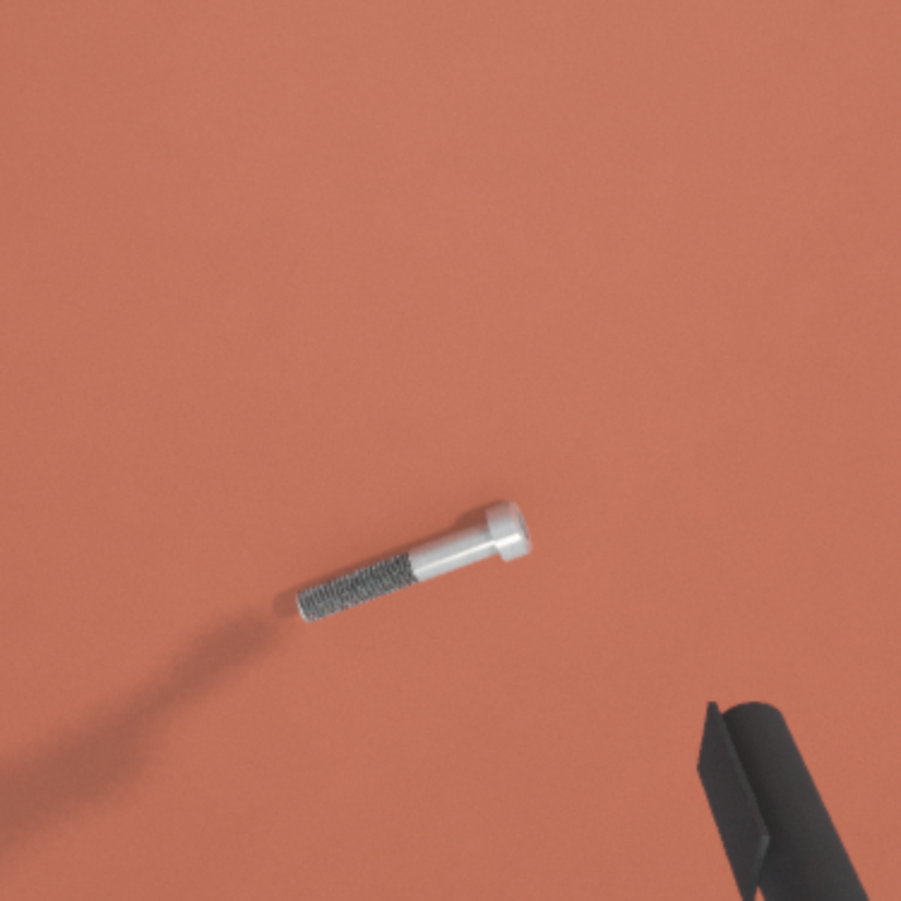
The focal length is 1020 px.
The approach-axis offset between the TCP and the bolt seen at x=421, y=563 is eighty-eight millimetres.
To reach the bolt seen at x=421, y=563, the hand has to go right.
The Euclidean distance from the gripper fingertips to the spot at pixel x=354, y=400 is ninety-six millimetres.
